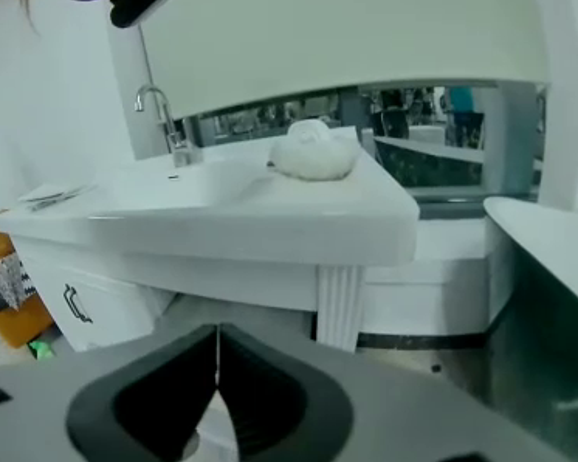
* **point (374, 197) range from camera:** 23 centimetres
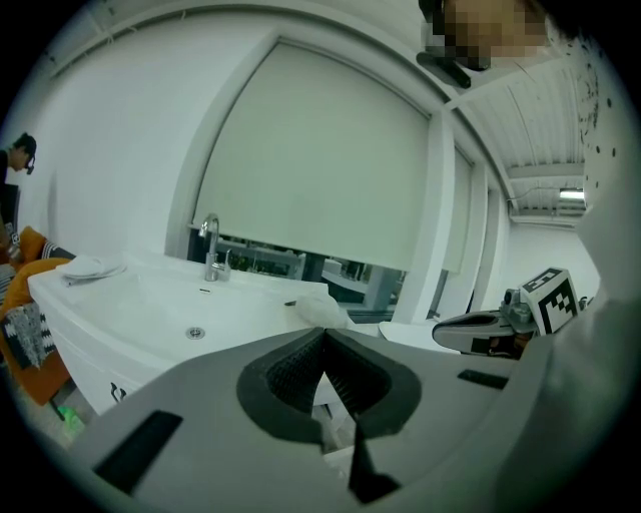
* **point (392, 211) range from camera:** 107 centimetres
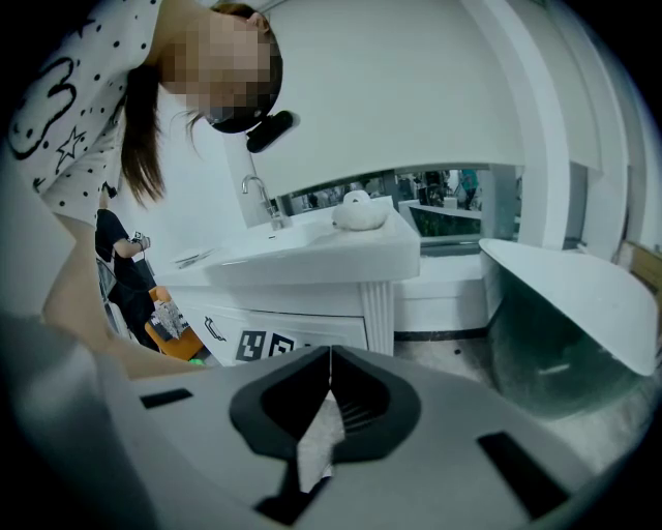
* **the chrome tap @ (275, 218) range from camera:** 68 centimetres
